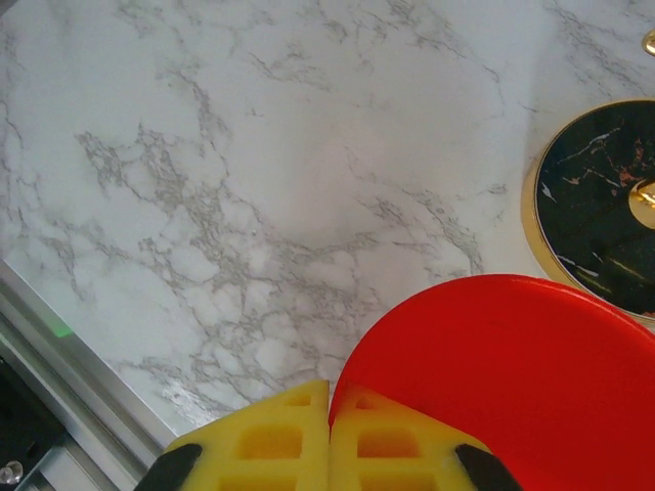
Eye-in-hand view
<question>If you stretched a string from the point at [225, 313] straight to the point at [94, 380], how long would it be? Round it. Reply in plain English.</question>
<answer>About 11cm apart.</answer>
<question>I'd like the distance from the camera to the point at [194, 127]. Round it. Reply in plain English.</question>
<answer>The camera is 33cm from the point at [194, 127].</answer>
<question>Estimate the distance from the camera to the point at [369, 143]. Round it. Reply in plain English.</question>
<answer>About 31cm from the camera.</answer>
